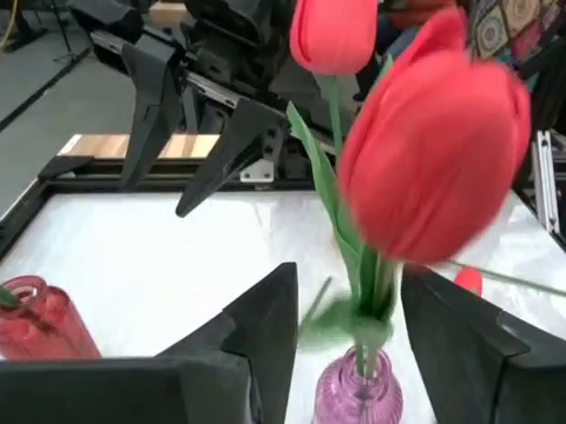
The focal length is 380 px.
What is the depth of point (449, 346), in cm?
7.6
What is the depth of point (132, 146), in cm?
21.5
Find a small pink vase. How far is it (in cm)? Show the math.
Pixel: (360, 390)
Edge pixels: (317, 386), (400, 386)
Apparent size = 400 - 317 = 83 px
Actual size ≈ 5.6 cm
Depth = focal length × actual size / apparent size = 380 × 5.6 / 83 = 25.6 cm
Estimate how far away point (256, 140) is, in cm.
23.9
